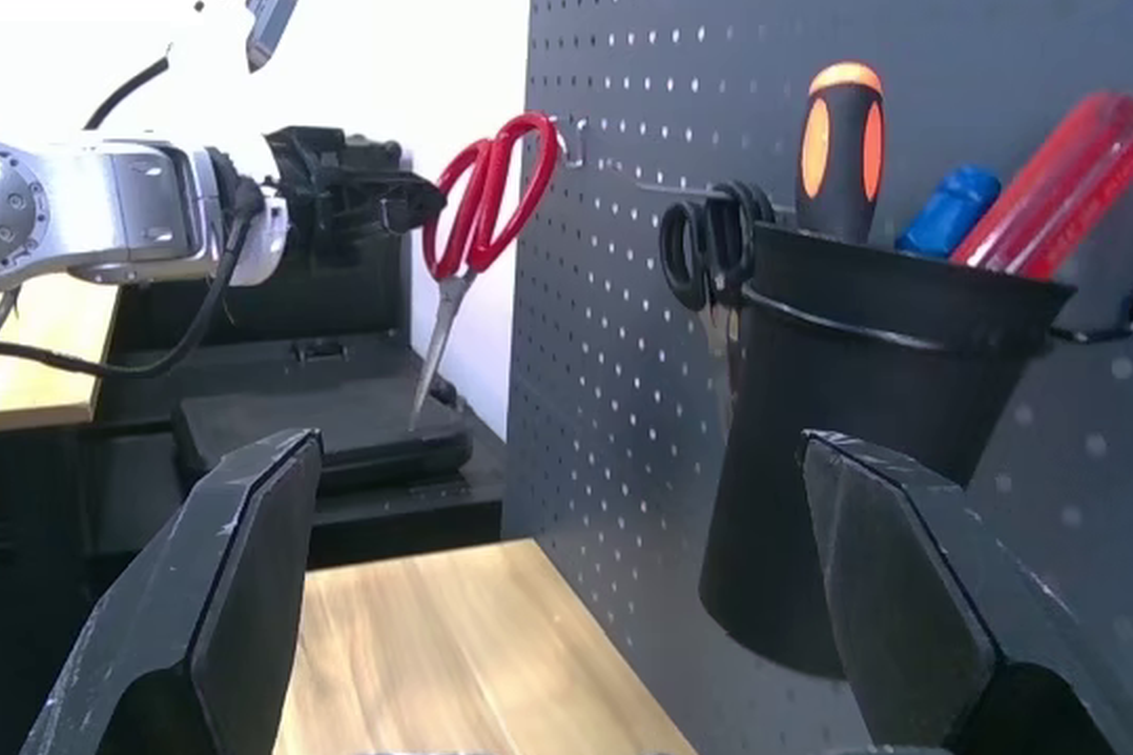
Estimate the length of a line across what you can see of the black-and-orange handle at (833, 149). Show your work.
Actual size ≈ 2.4 cm
Opposite edges: (802, 145), (883, 156)
Size in pixels = sqrt((883 - 802)^2 + (156 - 145)^2) = 82 px
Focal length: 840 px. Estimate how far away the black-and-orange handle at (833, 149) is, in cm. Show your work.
Distance = focal length * actual size / size in pixels = 840 * 2.4 / 82 = 24.6 cm
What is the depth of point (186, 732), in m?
0.083
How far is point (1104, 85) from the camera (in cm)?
24.2
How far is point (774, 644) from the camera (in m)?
0.241
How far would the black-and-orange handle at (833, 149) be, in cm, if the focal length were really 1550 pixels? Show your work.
Distance = focal length * actual size / size in pixels = 1550 * 2.4 / 82 = 45.4 cm
